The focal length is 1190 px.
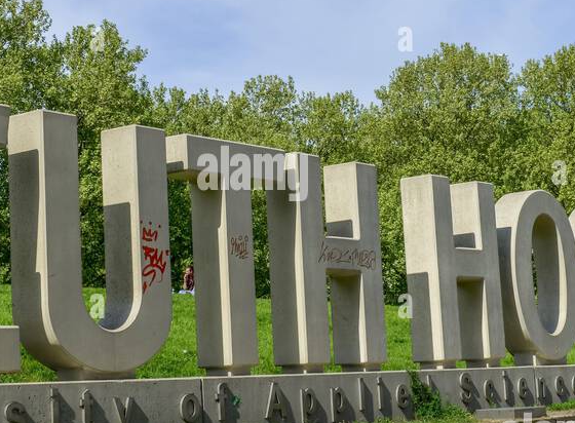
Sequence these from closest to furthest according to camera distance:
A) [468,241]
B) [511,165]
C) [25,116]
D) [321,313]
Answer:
[25,116], [321,313], [468,241], [511,165]

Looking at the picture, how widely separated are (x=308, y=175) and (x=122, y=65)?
3221 centimetres

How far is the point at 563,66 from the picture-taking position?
194 ft

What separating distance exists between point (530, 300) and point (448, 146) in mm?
34409

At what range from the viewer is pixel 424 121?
2232 inches

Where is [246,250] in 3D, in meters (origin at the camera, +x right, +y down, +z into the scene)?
(-0.58, 0.55, 16.86)

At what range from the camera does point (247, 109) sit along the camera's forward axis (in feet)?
192

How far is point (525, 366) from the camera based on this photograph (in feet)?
72.5

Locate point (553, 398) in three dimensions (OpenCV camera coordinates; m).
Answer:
(4.72, 3.33, 21.29)

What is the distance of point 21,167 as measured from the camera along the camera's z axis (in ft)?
47.7

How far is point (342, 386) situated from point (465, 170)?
120 ft

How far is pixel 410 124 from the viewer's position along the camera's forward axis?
187 feet

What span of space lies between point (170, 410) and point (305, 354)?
333cm

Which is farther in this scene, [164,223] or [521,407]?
[521,407]

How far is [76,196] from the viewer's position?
14.7 metres

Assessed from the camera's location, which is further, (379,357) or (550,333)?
(550,333)

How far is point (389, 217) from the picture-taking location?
5240cm

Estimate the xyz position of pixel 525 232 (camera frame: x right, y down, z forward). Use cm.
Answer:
(440, 39, 2225)

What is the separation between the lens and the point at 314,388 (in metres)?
16.8

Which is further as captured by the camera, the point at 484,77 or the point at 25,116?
the point at 484,77

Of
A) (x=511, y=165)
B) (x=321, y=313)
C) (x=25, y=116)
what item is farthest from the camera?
(x=511, y=165)

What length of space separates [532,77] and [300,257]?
44218mm

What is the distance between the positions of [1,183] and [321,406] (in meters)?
32.1
